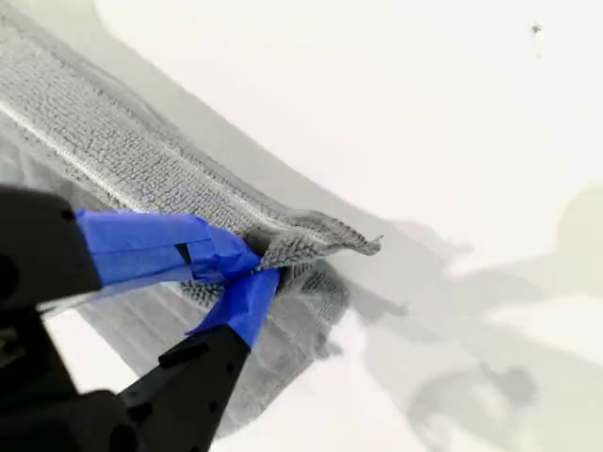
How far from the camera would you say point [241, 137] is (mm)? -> 197mm
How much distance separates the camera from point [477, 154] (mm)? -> 161mm
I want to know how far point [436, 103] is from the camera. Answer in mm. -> 161mm
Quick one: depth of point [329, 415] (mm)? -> 235mm
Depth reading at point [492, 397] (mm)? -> 191mm
